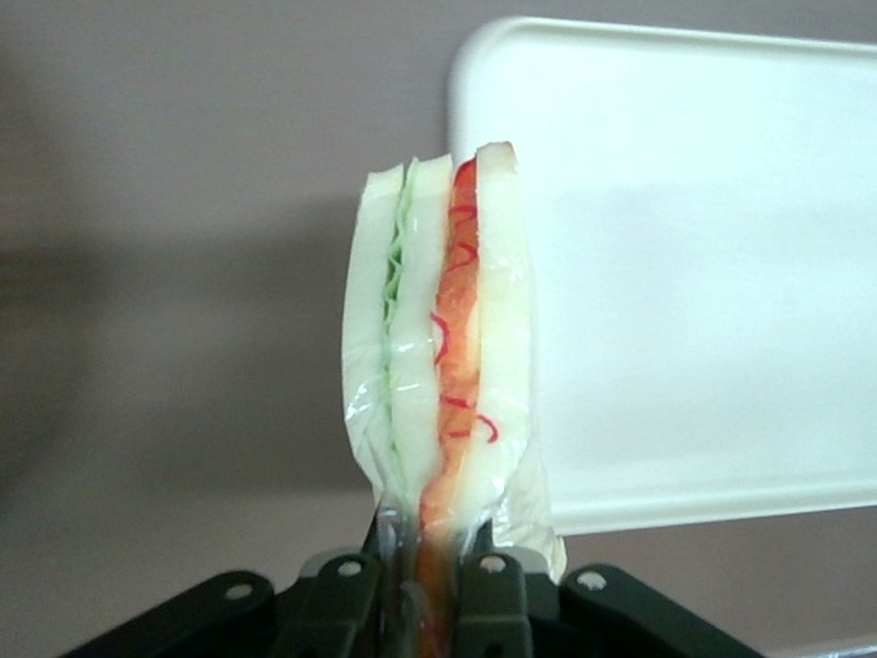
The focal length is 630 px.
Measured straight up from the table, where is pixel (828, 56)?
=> about 0 mm
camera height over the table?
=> about 313 mm
